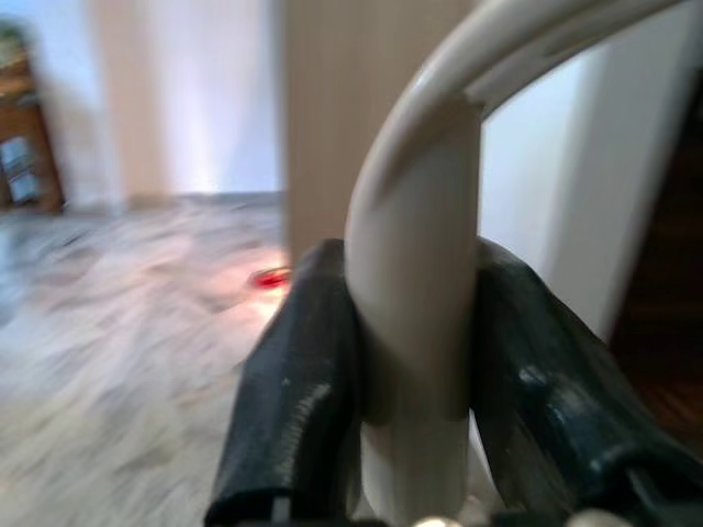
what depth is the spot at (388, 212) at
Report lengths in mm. 63
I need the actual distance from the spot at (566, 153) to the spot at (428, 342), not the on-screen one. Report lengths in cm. 86.3
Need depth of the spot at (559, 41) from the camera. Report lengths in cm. 7.6
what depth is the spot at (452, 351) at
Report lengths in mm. 70
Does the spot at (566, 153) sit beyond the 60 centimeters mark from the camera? Yes
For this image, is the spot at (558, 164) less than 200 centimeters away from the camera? Yes
